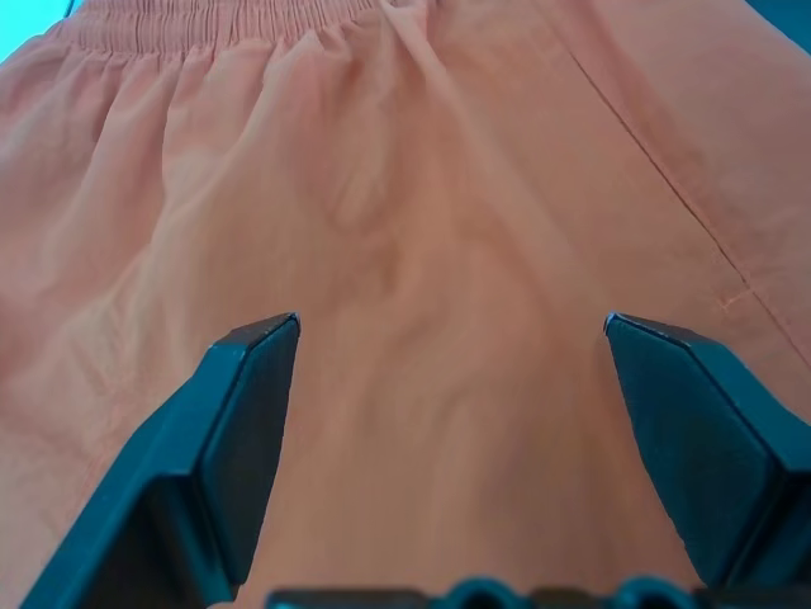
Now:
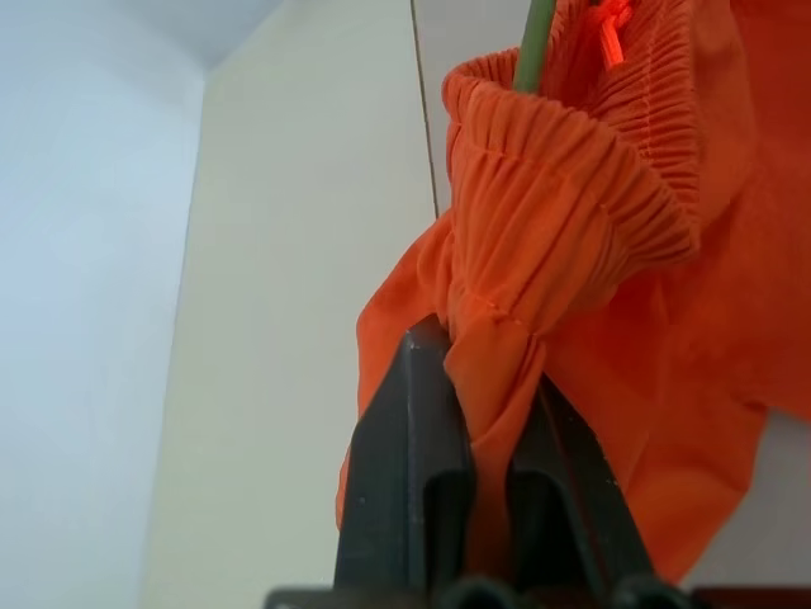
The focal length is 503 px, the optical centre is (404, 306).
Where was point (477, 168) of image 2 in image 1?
moved
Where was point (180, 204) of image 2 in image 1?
out of view
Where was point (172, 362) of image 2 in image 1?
out of view
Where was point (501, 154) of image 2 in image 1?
moved
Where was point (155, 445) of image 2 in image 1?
out of view
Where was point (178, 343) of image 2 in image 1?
out of view
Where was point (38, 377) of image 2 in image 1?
out of view
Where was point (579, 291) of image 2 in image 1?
moved
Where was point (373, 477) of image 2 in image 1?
on the gripper
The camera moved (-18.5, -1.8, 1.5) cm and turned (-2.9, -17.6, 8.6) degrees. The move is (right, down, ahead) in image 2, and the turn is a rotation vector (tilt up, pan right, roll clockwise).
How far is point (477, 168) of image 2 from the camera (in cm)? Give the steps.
In image 1: it moved, so can't triangulate
Depth by eye ≈ 6.7 cm
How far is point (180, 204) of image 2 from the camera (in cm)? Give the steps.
In image 1: out of view, so can't triangulate
Depth by eye ≈ 66.0 cm
